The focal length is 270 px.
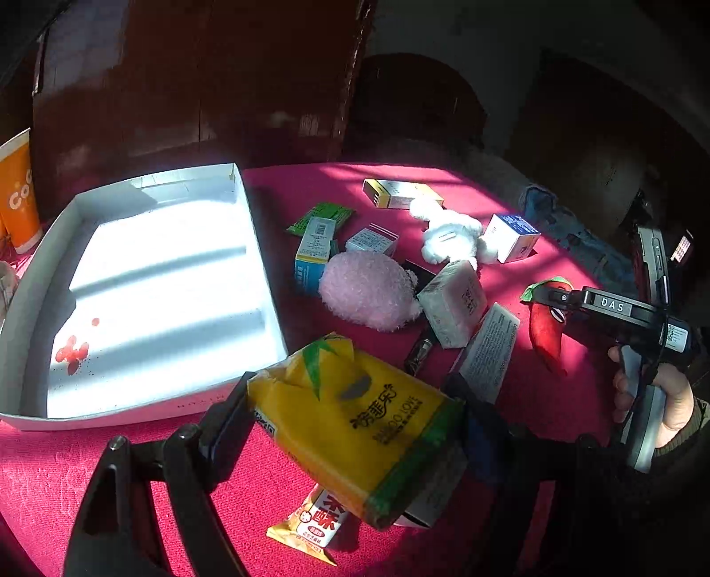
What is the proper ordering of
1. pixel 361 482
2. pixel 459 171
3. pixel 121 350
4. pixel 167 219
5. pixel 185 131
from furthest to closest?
1. pixel 459 171
2. pixel 185 131
3. pixel 167 219
4. pixel 121 350
5. pixel 361 482

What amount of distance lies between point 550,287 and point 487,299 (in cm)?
7.2

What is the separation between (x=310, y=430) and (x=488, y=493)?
0.145m

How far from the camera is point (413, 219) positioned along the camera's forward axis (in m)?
0.362

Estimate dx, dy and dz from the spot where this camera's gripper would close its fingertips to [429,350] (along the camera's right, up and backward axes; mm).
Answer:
(60, -5, -72)

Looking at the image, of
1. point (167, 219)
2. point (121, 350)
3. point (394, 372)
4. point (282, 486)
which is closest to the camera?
point (394, 372)

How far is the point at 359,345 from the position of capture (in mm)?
197

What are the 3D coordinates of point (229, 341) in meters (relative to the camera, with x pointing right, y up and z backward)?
(-0.086, -0.029, -0.176)

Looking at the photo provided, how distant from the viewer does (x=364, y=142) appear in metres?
1.527

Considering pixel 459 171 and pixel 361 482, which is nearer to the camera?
pixel 361 482

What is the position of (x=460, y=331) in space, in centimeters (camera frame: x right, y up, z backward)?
(8.0, -2.3, -19.0)

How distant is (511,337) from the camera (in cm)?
17.4

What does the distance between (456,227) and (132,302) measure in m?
0.313

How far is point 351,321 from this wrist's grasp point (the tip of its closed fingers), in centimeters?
7.2

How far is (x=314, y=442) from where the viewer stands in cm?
7.5

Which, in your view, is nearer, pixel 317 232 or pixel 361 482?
pixel 361 482

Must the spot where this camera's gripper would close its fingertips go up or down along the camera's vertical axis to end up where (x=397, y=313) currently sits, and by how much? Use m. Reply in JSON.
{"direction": "up", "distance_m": 0.025}

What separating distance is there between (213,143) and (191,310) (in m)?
0.302

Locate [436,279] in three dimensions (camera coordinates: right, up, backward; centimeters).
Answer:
(6.8, 1.6, -21.3)

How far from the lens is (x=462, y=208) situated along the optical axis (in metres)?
0.437

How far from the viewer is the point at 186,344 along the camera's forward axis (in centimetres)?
16.5

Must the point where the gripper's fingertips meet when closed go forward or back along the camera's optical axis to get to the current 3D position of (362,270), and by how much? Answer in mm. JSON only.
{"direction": "forward", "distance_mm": 60}

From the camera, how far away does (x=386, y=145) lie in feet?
5.233

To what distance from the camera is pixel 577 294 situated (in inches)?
7.23

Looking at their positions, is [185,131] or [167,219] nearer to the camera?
[167,219]

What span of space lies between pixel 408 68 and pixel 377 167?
1.730 metres
